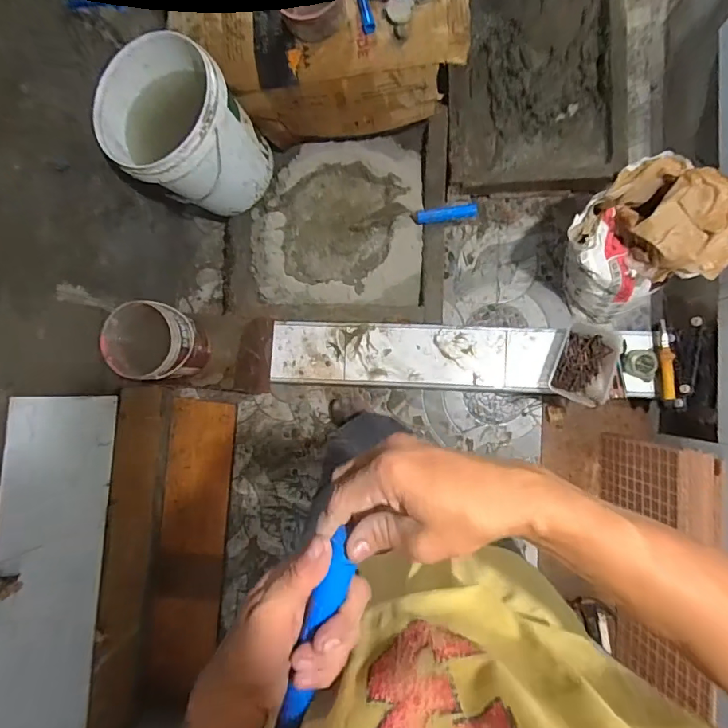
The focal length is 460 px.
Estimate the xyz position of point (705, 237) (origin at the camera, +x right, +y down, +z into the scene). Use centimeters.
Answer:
(62.9, -23.3, 84.6)

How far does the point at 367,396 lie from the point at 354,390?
41 millimetres

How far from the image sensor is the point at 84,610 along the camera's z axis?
106.4 centimetres

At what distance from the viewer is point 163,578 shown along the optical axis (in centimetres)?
131.7

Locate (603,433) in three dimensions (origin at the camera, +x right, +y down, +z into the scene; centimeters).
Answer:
(61.9, 18.0, 118.8)

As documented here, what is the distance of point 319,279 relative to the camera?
49.23 inches

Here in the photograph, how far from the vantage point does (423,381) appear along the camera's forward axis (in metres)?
1.14

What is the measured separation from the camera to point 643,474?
3.387 feet

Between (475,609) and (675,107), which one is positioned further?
(675,107)

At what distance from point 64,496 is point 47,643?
0.997 ft

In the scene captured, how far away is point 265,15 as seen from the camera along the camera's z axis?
3.410 ft

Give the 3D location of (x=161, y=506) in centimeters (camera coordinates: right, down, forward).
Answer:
(-58.5, 41.1, 132.6)

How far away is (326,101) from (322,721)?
1.17 meters

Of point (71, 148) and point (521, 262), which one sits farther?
point (521, 262)

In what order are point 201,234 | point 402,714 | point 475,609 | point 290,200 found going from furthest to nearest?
point 201,234 → point 290,200 → point 475,609 → point 402,714

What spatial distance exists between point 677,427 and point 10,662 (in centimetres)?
149.3

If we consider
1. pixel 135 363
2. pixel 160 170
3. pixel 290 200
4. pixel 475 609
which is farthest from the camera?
pixel 290 200

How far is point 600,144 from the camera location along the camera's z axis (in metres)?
1.16

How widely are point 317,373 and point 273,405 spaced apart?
0.782ft

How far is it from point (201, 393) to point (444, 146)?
96.8cm

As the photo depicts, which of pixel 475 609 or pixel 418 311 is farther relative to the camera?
pixel 418 311

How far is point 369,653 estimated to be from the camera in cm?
34.3

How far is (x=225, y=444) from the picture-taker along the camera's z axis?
1367mm
